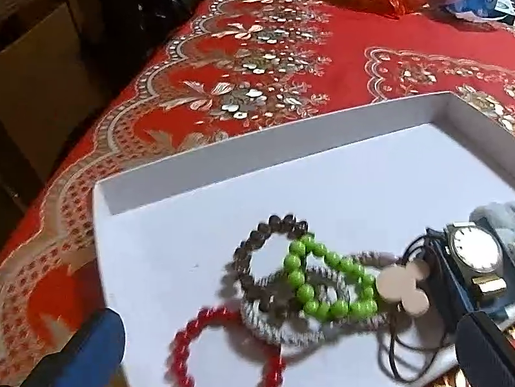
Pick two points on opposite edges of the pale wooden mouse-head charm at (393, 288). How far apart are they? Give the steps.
True size ≈ 2.5 cm
Opposite edges: (376, 288), (419, 288)
Apparent size = 419 - 376 = 43 px
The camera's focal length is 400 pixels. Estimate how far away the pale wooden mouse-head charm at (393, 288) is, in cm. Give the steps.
Depth = focal length * true size / apparent size = 400 * 2.5 / 43 = 23.3 cm
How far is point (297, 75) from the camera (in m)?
0.450
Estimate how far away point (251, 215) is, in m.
0.285
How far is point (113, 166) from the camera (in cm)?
32.7
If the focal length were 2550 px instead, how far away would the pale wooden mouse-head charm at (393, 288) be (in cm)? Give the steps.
Depth = focal length * true size / apparent size = 2550 * 2.5 / 43 = 148.3 cm
